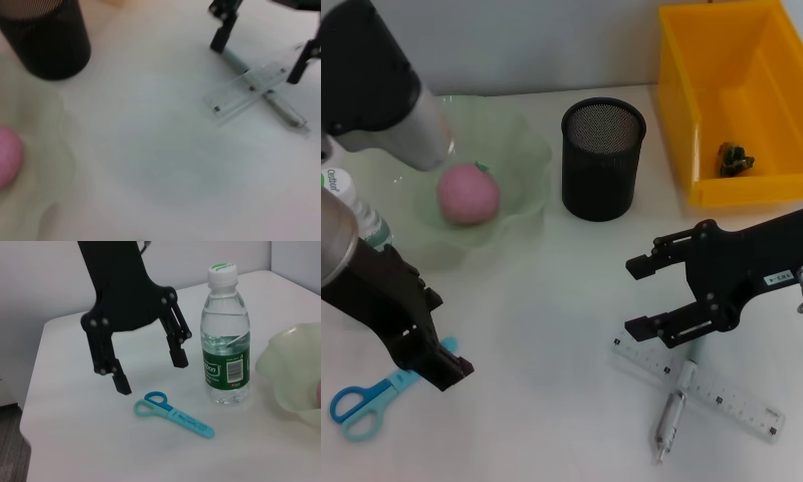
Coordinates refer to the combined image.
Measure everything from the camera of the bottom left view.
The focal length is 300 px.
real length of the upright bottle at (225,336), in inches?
Roughly 7.1 in.
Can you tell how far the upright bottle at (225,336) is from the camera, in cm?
Roughly 35.3 cm.
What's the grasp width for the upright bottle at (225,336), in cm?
Roughly 5.8 cm.
